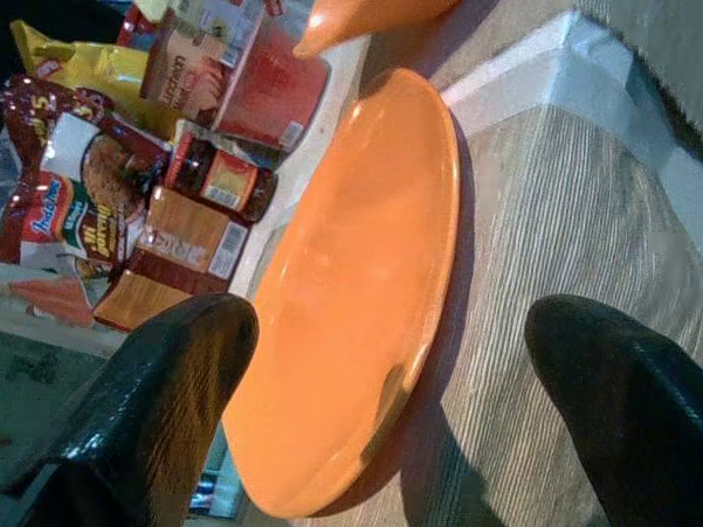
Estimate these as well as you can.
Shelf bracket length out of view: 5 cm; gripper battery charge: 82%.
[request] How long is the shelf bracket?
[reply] The shelf bracket is 5 cm long.
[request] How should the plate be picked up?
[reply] Grip it gently by the rim.
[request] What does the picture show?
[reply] It shows an orange plate on striped fabric beside a group of packaged foods, with dark gripper fingers in the foreground.
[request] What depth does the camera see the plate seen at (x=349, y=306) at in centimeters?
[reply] 22.3cm
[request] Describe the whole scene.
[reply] A shiny orange plate lies on a ribbed, striped fabric surface between two dark gripper fingers. Packaged foods, including an Indomie mi goreng packet, a small dark bottle and a clear tub with red contents, are grouped at the upper left. Part of another orange object shows at the top edge.
